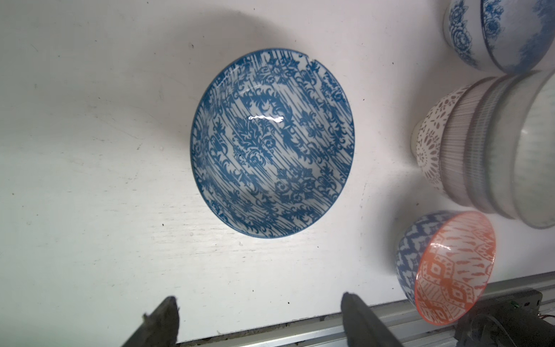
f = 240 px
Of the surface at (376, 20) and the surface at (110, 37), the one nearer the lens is the surface at (110, 37).
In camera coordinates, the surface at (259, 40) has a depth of 19.7 cm.
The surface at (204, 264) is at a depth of 21.4 cm.
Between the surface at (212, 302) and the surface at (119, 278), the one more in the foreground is the surface at (119, 278).
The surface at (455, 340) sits 38.6 cm from the camera.
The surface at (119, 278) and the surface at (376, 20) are 31.4 cm apart.
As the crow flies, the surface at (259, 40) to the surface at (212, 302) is 22.2 cm.
